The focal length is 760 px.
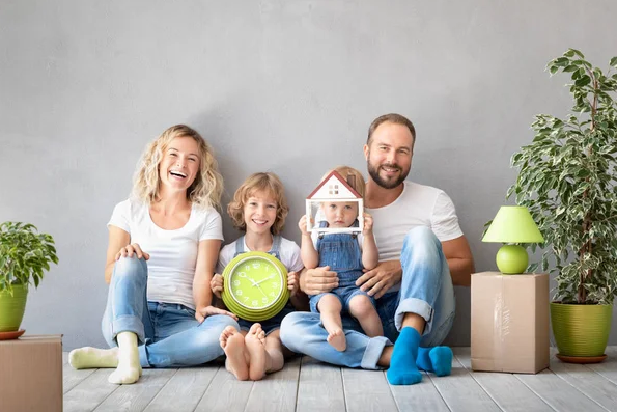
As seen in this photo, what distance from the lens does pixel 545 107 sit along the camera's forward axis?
3.38 m

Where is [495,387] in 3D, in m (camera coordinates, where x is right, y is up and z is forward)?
(0.61, -0.59, 2.47)

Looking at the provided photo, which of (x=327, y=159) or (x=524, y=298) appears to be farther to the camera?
(x=327, y=159)

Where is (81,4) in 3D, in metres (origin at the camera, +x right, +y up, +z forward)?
(-1.01, 0.90, 3.38)

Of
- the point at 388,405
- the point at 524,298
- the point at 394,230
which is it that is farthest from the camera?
the point at 394,230

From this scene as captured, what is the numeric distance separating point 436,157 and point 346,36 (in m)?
0.67

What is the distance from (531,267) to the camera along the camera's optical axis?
306 cm

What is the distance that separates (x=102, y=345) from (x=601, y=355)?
6.91 ft

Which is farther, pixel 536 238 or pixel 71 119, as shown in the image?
pixel 71 119

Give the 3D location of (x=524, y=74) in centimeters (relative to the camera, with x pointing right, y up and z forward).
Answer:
(96, 59, 338)

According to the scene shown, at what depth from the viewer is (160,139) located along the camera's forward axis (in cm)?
328

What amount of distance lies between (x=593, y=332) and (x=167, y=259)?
174cm

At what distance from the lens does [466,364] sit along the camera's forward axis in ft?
9.49

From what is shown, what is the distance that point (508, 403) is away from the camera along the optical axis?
225 cm

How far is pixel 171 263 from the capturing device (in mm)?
3189

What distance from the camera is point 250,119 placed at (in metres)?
3.39

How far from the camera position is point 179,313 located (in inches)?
122

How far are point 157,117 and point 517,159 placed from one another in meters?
1.57

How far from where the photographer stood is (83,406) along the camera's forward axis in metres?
2.26

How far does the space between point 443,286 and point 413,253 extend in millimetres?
191

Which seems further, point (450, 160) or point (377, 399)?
point (450, 160)

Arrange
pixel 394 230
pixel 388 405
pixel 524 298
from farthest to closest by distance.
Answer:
pixel 394 230, pixel 524 298, pixel 388 405

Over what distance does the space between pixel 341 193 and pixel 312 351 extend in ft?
1.94
